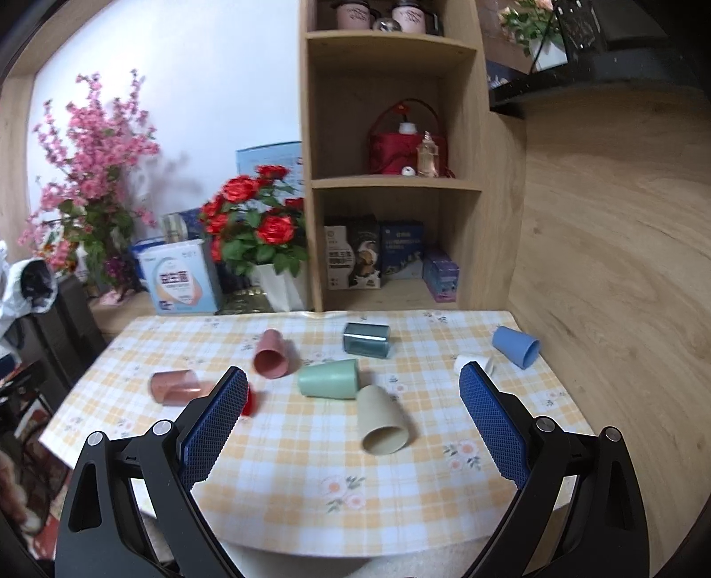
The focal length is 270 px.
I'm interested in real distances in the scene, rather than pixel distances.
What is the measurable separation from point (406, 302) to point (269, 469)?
63.7 cm

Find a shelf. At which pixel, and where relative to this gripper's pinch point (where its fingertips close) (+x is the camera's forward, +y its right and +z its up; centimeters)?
(391, 182), offset (45.2, 9.0, 29.4)

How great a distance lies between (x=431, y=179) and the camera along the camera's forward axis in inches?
22.89

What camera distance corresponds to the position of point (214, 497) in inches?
11.33

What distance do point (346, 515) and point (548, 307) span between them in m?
0.590

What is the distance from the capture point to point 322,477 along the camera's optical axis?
1.110 ft

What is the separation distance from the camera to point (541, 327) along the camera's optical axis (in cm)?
55.1

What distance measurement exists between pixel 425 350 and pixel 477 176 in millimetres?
455

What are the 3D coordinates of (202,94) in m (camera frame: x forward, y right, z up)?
(0.739, -0.580, 0.789)

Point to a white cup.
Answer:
[485,362]

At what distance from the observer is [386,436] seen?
1.272ft

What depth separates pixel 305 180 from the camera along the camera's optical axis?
0.577 metres

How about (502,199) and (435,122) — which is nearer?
(502,199)

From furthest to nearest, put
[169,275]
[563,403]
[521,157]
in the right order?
[169,275], [521,157], [563,403]

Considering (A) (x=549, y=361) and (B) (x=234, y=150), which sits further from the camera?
(B) (x=234, y=150)

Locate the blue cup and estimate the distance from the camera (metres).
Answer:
(516, 346), 0.507 metres

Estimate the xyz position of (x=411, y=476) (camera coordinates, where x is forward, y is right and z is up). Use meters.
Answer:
(0.333, 0.089, -0.264)

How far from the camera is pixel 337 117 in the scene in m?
0.798

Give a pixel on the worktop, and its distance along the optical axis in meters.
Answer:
[276, 449], 0.380 meters

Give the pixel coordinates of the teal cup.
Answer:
[366,339]

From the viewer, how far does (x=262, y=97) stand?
77.4cm

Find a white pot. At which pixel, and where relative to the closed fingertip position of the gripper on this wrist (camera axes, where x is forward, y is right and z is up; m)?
[284,285], offset (0.573, -0.175, 0.064)

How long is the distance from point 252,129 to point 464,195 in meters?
0.772
